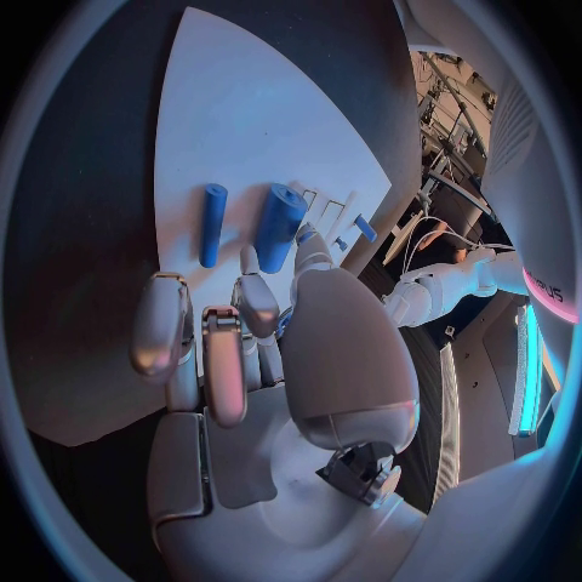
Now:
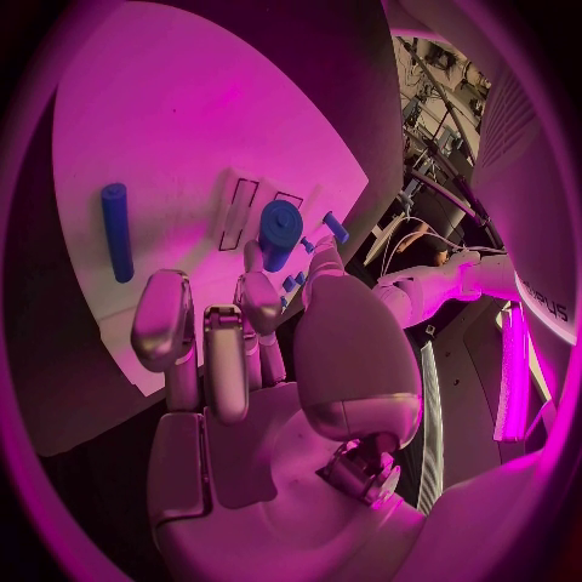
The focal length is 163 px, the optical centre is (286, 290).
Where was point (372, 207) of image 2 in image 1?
[394, 208]
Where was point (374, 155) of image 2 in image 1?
[396, 163]
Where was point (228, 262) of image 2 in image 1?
hidden
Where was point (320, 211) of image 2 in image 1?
[353, 214]
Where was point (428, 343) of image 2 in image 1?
[447, 345]
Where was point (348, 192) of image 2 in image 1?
[375, 196]
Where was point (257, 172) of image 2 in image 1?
[313, 184]
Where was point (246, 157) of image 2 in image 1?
[307, 172]
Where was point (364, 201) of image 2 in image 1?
[387, 203]
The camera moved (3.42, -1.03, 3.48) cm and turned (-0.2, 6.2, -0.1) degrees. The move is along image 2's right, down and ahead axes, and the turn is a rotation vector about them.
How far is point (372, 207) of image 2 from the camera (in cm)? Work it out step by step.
Match in image 1: (394, 208)
Lens distortion: too large to triangulate
Depth ≈ 42.2 cm
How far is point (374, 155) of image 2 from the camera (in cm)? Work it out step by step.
Match in image 1: (396, 163)
Lens distortion: too large to triangulate
Depth ≈ 22.1 cm
